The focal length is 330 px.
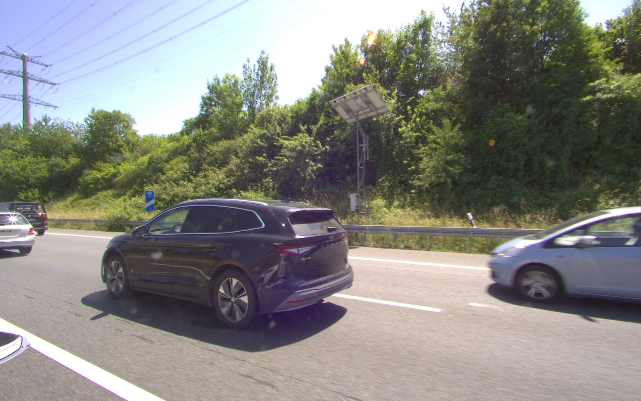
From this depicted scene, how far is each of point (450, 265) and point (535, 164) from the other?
29.1 ft

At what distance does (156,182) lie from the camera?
99.7ft

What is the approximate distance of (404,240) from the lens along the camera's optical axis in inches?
490

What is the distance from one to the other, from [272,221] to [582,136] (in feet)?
52.4

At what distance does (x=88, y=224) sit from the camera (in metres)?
25.5

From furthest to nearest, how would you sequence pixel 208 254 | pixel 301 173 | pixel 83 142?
pixel 83 142 → pixel 301 173 → pixel 208 254

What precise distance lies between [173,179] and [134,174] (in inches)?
343

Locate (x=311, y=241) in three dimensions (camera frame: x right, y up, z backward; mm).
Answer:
(-109, -398, -3872)

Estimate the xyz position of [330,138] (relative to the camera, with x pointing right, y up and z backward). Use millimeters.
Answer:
(598, 4284, -21390)

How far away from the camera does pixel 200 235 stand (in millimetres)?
4486

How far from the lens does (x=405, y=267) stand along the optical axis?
8.34 meters

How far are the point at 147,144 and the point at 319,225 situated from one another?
41.3 meters

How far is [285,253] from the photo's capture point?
385 centimetres

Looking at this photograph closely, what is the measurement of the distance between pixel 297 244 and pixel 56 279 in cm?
636

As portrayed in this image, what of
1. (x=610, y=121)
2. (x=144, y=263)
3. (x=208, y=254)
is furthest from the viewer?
(x=610, y=121)

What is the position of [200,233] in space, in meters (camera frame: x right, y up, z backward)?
(-1.63, -0.34, -4.45)

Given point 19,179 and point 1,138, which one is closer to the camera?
point 19,179

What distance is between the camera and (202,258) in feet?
14.4

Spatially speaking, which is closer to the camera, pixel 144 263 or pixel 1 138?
pixel 144 263

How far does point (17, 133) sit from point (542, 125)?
3082 inches

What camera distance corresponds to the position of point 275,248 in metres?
3.81

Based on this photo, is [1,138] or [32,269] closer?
[32,269]

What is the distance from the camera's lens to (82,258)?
9.99 metres
